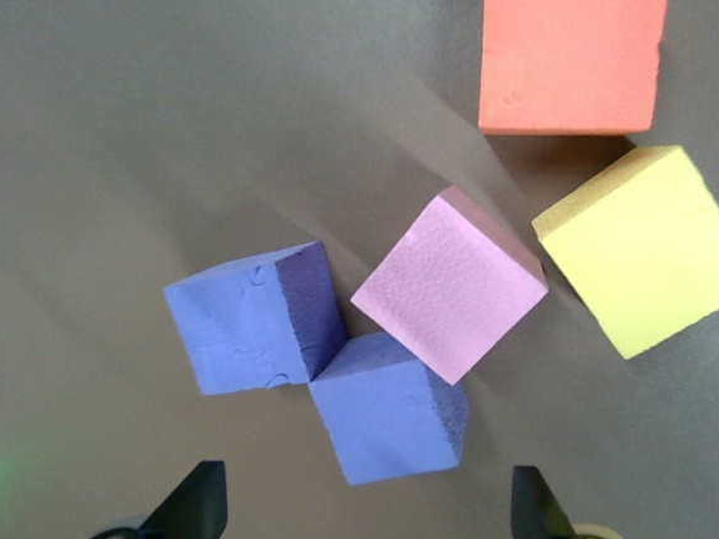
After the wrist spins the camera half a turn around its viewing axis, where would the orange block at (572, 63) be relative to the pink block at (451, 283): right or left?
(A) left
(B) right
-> A
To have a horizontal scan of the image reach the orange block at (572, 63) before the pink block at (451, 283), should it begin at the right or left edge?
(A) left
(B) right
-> B
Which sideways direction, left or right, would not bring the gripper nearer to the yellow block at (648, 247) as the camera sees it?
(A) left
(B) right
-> A
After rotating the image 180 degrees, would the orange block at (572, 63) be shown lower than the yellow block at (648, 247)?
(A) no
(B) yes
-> B
